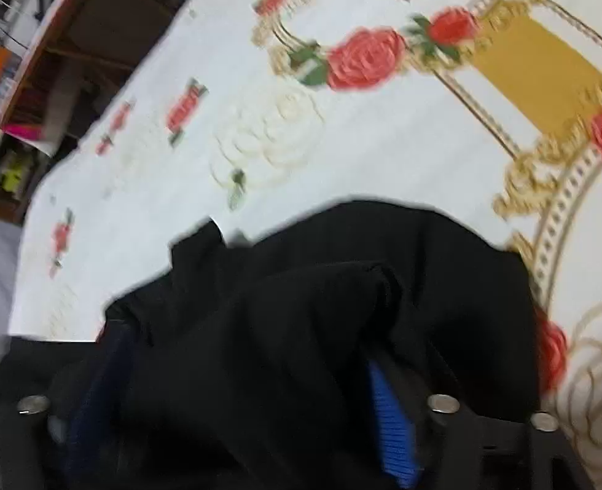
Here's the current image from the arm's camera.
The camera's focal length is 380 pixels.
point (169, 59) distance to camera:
72.5 centimeters
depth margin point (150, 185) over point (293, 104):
16.5 centimeters
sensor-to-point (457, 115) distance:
27.3 centimeters
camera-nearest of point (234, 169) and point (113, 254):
Point (234, 169)
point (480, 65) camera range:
26.9 centimeters
